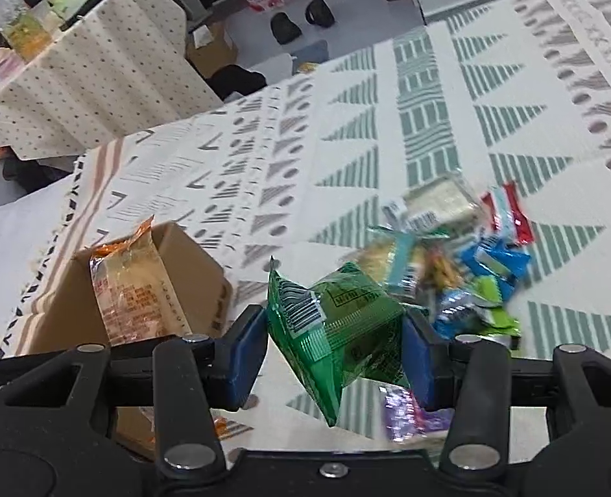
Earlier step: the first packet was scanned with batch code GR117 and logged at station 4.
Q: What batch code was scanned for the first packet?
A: The first packet's batch code was GR117.
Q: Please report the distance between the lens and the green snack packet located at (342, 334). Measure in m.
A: 0.128 m
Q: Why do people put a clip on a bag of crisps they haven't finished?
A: To keep them crunchy
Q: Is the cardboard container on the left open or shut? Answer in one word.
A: Open
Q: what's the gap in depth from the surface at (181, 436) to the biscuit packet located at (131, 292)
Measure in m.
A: 0.146 m
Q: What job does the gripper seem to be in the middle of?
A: Sorting or packing snack packets
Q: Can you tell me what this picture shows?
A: A black gripper holds a shiny green packet above a patterned cloth, with a pile of colourful packets nearby and a cardboard box on the left.
